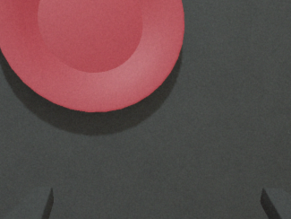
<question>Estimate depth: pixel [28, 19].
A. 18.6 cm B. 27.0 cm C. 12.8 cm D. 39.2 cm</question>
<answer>D. 39.2 cm</answer>
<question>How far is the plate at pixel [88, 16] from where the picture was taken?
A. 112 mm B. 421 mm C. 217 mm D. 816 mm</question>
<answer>B. 421 mm</answer>
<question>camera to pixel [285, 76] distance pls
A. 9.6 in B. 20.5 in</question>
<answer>B. 20.5 in</answer>
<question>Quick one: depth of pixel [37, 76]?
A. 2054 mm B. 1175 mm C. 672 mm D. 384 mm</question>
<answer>D. 384 mm</answer>
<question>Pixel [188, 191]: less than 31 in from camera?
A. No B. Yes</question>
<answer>B. Yes</answer>
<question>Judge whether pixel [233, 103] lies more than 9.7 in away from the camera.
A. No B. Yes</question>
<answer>B. Yes</answer>
